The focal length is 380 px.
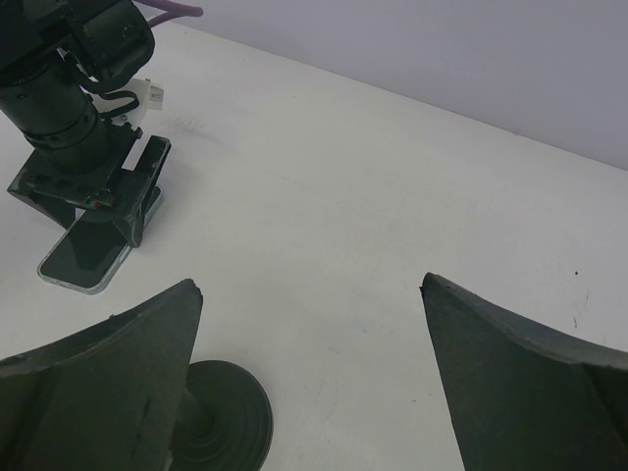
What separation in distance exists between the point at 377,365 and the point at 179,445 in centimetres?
18.4

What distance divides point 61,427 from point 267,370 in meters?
0.299

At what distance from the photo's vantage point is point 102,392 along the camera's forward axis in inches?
3.19

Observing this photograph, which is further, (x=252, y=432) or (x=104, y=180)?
(x=104, y=180)

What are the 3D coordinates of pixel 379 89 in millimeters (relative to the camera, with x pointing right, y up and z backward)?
(105, 247, -625)

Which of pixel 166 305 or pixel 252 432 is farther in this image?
pixel 252 432

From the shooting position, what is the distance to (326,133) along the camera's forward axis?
555 millimetres

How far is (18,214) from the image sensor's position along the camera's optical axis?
1.456 feet

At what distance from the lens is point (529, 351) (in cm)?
7.6

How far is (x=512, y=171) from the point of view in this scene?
528mm

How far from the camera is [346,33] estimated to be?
589 millimetres

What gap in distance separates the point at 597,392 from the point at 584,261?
474 mm

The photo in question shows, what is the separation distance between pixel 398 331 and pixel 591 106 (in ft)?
1.359

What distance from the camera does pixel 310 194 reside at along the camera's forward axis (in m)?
0.484

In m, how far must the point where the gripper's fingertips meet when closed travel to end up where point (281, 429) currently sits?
0.230

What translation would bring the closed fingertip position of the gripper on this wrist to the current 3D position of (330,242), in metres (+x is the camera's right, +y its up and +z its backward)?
(0.019, 0.015, -0.294)

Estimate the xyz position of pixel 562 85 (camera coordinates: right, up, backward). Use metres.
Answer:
(0.331, 0.207, -0.507)

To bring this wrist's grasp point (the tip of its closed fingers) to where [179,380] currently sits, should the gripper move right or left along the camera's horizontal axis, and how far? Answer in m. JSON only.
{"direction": "left", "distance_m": 0.043}

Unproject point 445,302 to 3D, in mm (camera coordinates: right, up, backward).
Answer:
(42, -20, -124)

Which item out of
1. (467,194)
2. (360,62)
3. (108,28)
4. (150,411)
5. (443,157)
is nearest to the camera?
(150,411)

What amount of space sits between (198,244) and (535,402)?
400 mm

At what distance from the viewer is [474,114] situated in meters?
0.589

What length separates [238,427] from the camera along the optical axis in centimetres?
31.8

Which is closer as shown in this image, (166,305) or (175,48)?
(166,305)

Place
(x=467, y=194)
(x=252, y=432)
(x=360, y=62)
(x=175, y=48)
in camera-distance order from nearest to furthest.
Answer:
(x=252, y=432) < (x=467, y=194) < (x=360, y=62) < (x=175, y=48)

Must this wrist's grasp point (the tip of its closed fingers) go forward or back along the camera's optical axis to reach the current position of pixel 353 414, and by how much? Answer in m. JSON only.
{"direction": "forward", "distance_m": 0.187}
